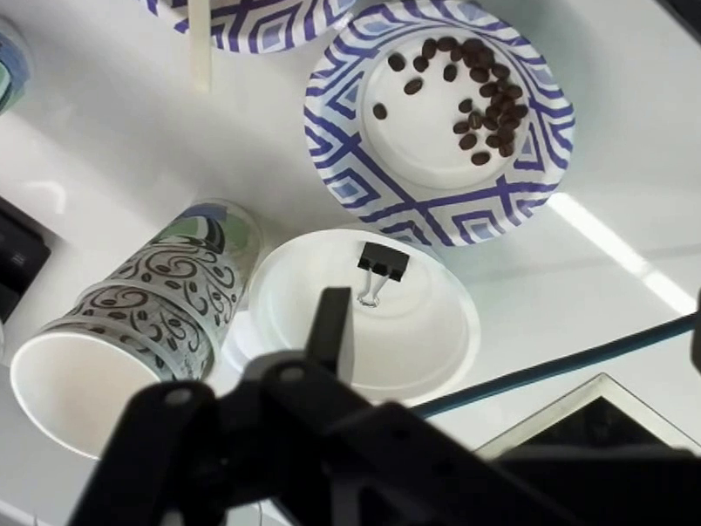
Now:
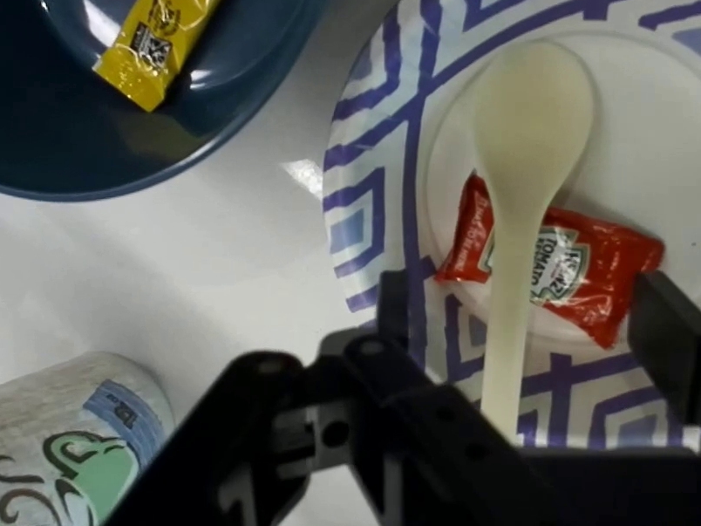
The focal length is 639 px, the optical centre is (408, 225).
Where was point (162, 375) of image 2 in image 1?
[16, 22]
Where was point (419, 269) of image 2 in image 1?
out of view
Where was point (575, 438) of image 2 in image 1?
[242, 36]
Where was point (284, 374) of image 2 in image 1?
on the gripper
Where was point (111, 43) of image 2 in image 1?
out of view
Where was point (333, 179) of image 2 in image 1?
out of view
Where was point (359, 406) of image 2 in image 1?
on the gripper
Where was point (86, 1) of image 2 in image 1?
out of view
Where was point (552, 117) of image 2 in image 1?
out of view
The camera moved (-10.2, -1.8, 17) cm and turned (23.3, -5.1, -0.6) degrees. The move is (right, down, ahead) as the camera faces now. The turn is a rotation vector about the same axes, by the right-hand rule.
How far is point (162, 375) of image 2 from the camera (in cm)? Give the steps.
In image 1: (16, 22)
Lens distortion: small
Corrected for the turn = (16, 22) rotated by (-23.3, 5.1, 0.6) degrees = (106, 288)
Parallax in y = 288 - 375 = -87 px
Pixels from centre = 288 - 225 = 63 px
Depth = (focal length * move down - pixels from centre * move ahead) / parallax = (639 * (-1.8) - 63 * 17) / (-87) = (-1150.2 - 1071) / (-87) = -2221.2 / (-87) = 25.5 cm
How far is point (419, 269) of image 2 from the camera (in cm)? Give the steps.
In image 1: out of view, so can't triangulate
Depth by eye ~ 20.5 cm
